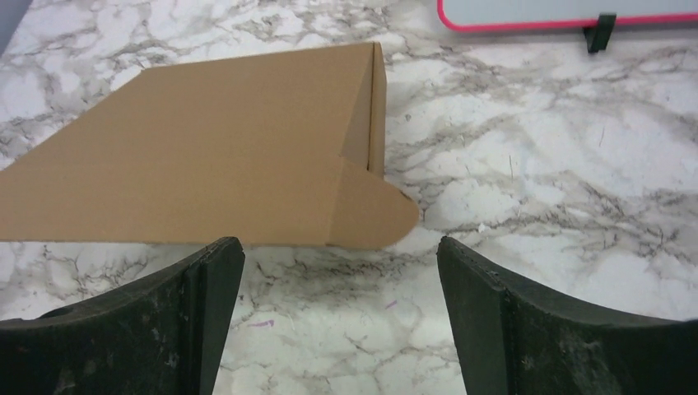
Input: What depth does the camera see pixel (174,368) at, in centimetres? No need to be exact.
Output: 9 cm
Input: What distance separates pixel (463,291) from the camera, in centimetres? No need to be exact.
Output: 11 cm
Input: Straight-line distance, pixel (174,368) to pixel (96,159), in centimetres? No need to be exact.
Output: 21 cm
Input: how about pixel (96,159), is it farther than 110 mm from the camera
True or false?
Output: True
